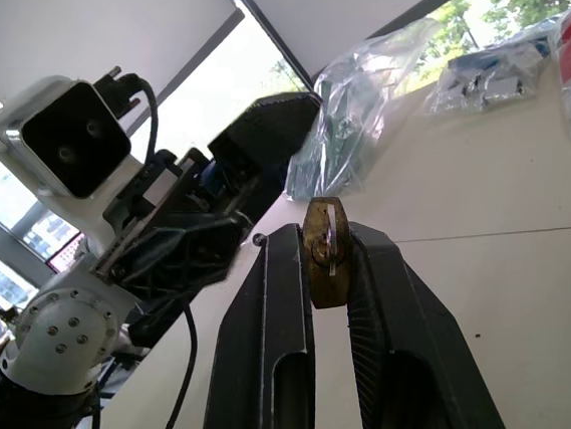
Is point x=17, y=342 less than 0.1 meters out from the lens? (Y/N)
N

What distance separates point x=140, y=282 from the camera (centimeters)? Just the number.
15.0

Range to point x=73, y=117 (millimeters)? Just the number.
170

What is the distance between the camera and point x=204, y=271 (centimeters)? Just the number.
13.7

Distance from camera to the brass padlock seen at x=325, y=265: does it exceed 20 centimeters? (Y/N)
N

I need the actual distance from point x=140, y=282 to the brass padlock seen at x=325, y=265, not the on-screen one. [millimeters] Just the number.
90

